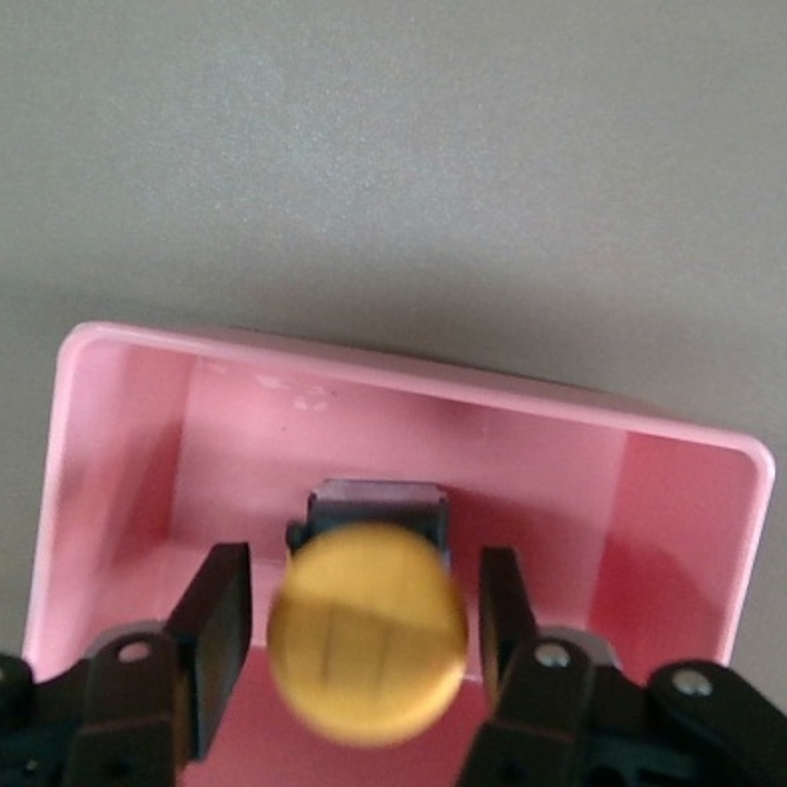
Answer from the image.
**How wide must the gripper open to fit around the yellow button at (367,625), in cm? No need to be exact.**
4

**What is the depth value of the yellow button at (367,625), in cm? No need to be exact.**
15

